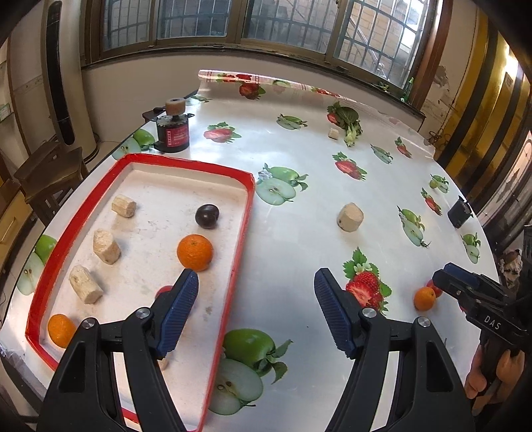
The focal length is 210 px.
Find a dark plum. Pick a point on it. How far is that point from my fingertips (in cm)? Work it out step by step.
Where the fingertips would meet: pixel (255, 271), depth ≈ 13.1 cm
Dark plum: pixel (207, 216), depth ≈ 22.2 cm
Ahead = object depth − fingertip depth = 22.2 − 13.1 = 9.1 cm
Right of the fingertips ≈ -5.3 cm
Down from the fingertips ≈ -3.7 cm
Straight-line distance = √(ahead² + right² + down²) = √(9.1² + (-5.3)² + (-3.7)²) = 11.2 cm
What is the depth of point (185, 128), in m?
0.311
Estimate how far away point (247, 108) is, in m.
0.491
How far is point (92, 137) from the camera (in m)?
1.353
